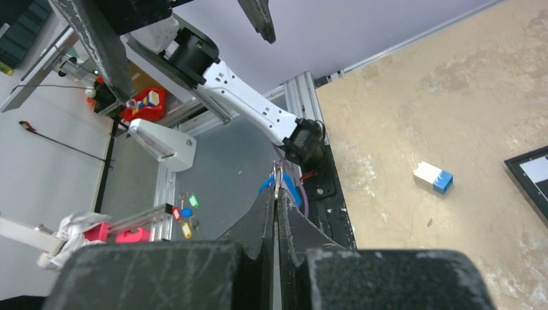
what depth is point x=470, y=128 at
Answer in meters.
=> The depth is 0.547 m.
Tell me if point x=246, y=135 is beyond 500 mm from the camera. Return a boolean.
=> True
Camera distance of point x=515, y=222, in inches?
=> Looks like 17.8 in.
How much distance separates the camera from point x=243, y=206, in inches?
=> Roughly 28.5 in from the viewpoint.
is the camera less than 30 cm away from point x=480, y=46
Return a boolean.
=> False
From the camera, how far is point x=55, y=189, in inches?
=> The depth is 86.8 in.
